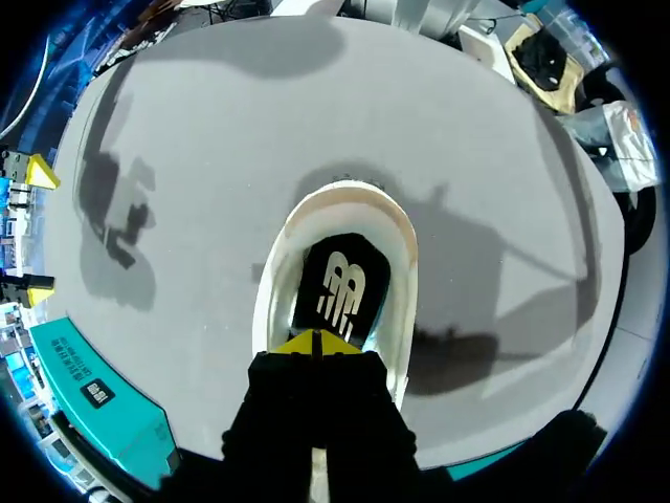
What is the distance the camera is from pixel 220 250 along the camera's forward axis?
189mm

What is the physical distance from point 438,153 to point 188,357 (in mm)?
340

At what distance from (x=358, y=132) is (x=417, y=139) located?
0.185 feet

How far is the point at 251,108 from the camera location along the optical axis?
0.181m

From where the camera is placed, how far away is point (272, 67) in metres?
0.178

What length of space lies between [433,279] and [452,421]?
20.9cm

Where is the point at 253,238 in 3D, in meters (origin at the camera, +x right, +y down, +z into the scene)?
(-0.064, -0.011, 0.187)

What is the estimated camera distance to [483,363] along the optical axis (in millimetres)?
184

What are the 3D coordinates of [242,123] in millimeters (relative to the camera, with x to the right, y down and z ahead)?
(-85, -127, 182)

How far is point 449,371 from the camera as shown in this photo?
0.186m

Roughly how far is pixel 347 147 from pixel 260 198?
3.51 inches

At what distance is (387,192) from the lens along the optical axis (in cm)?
18.1

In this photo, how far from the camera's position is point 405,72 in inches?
6.83

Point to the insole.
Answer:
[339, 284]

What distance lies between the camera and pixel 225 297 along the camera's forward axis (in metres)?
0.190
